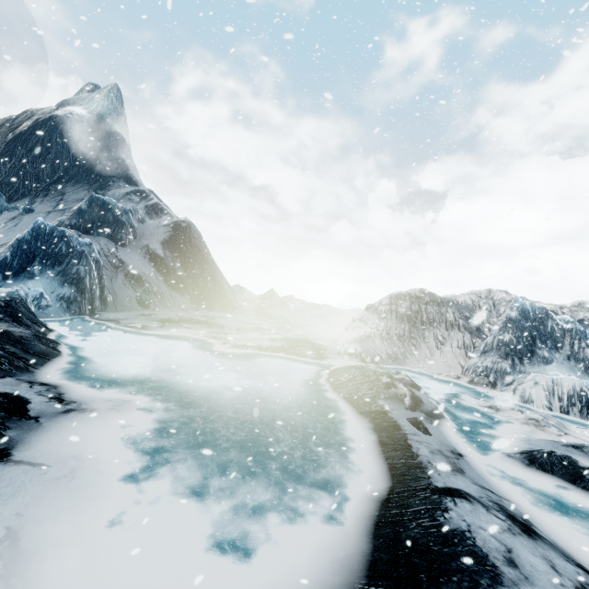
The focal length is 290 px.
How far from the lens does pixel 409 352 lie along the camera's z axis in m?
18.7

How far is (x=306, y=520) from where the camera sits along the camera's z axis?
442 cm

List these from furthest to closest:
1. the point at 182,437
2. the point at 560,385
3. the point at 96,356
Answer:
the point at 560,385 → the point at 96,356 → the point at 182,437

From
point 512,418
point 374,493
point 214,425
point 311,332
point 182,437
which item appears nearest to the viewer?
point 374,493

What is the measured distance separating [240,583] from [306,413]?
18.1 feet

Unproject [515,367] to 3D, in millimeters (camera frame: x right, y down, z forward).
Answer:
(11696, 3866, 15562)

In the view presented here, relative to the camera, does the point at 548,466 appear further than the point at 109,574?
Yes

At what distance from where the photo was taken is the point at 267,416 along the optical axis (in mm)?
8188

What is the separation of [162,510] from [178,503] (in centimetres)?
24

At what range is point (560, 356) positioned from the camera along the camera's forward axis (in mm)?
16078

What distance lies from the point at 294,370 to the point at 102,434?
8846 millimetres

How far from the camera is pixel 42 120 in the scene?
38844 mm

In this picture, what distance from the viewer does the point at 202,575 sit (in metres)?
3.37

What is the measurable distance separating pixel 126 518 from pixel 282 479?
8.34ft

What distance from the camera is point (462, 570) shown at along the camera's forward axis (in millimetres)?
3285

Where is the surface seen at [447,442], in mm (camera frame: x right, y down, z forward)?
(3819, 3681, 7340)

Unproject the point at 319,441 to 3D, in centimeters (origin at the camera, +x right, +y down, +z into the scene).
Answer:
(61, 352, 706)

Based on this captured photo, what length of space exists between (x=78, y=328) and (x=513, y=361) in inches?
941

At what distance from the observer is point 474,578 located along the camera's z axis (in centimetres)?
318

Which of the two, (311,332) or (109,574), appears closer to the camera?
(109,574)

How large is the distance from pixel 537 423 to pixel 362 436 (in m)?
6.65

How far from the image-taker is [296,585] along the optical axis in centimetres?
332
